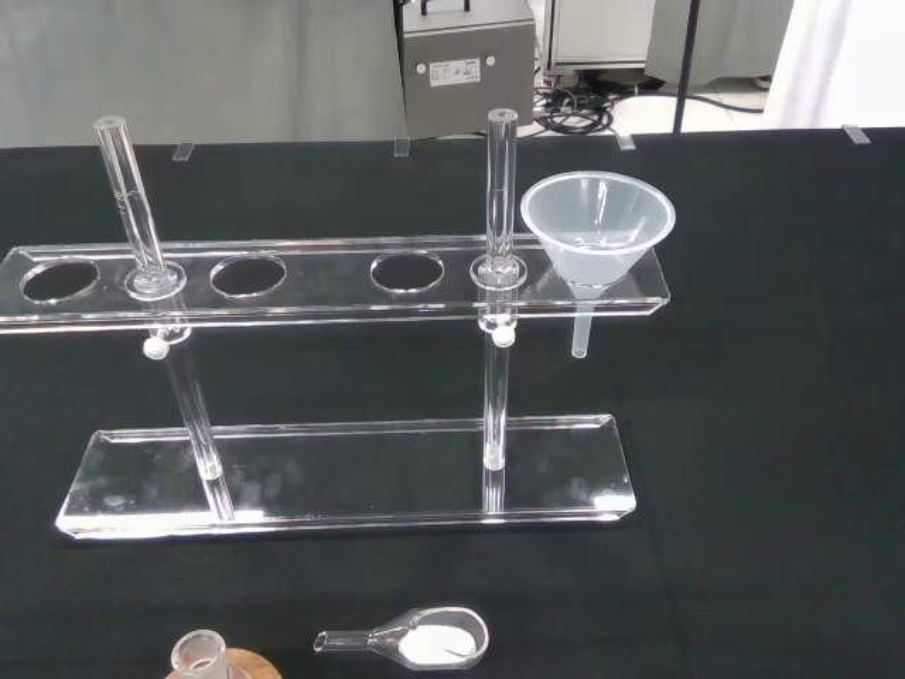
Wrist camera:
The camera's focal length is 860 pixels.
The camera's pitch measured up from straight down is 50°.
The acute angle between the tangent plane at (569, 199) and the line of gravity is 27°.
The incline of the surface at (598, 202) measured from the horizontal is 60°.
